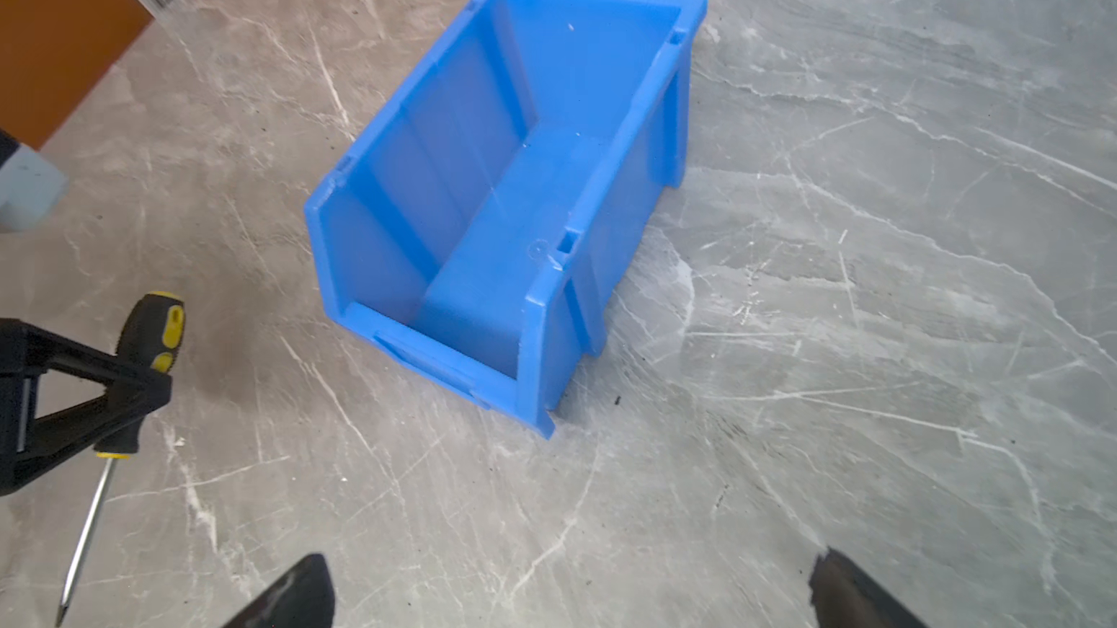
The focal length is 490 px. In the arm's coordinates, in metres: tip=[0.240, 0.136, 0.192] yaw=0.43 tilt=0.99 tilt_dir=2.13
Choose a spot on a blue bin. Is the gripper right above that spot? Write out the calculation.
Blue bin: pixel (480, 213)
Going straight down, the gripper lands at: (638, 585)
Error right in the picture: about -0.106 m
Error up in the picture: about 0.242 m
Picture right, in the arm's axes = (cos(yaw), sin(yaw)) = (cos(0.43), sin(0.43)) = (0.909, 0.417)
Picture up, in the arm's axes = (-sin(yaw), cos(yaw)) = (-0.417, 0.909)
Move = error right * picture right + error up * picture up = -0.106 * (0.909, 0.417) + 0.242 * (-0.417, 0.909) = (-0.197, 0.176) m
Target = tip + move = (0.240, 0.136) + (-0.197, 0.176) = (0.043, 0.312) m
Length of the move = sqrt((-0.197)^2 + 0.176^2) = 0.264 m
Lined up (within 0.02 m)? 0.264 >= 0.02, so no
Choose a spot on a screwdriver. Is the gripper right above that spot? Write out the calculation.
Screwdriver: pixel (153, 330)
Going straight down, the gripper lands at: (638, 585)
Error right in the picture: about -0.246 m
Error up in the picture: about 0.115 m
Picture right, in the arm's axes = (cos(yaw), sin(yaw)) = (cos(0.43), sin(0.43)) = (0.909, 0.417)
Picture up, in the arm's axes = (-sin(yaw), cos(yaw)) = (-0.417, 0.909)
Move = error right * picture right + error up * picture up = -0.246 * (0.909, 0.417) + 0.115 * (-0.417, 0.909) = (-0.272, 0.002) m
Target = tip + move = (0.240, 0.136) + (-0.272, 0.002) = (-0.032, 0.138) m
Length of the move = sqrt((-0.272)^2 + 0.002^2) = 0.272 m
Lined up (within 0.02 m)? 0.272 >= 0.02, so no
